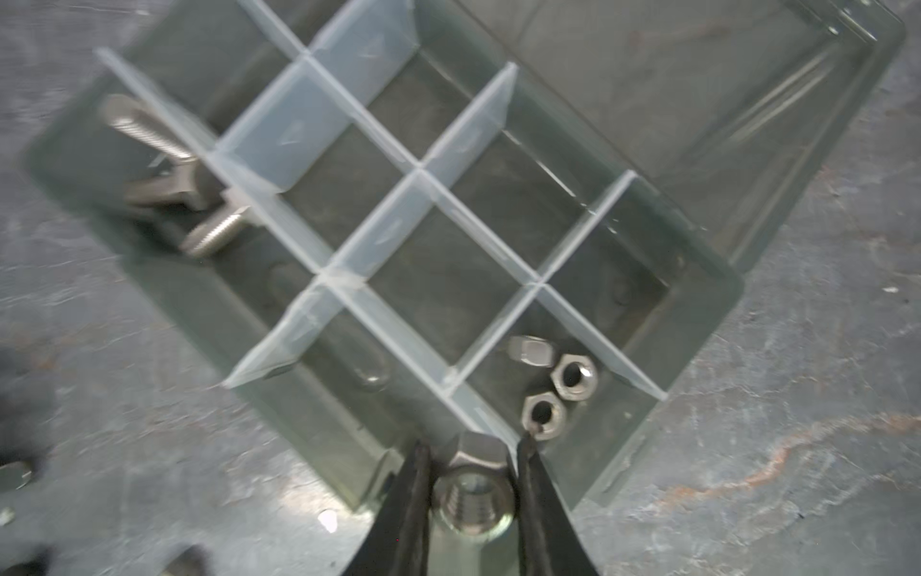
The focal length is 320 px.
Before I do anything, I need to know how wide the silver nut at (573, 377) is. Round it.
0.03 meters
